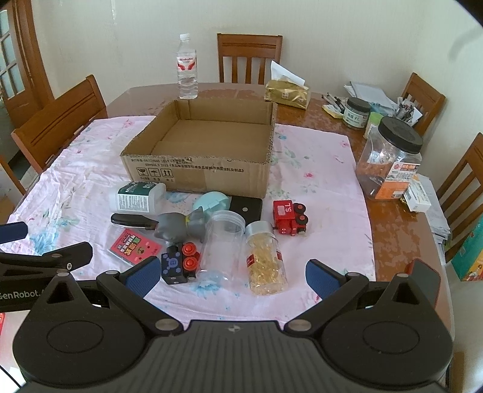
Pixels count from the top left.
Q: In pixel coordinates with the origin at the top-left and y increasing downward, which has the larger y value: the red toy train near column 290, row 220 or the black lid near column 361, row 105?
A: the red toy train
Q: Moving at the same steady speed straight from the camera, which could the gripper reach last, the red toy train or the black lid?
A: the black lid
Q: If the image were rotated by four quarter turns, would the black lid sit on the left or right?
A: right
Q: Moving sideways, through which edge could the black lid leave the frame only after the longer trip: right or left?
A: left
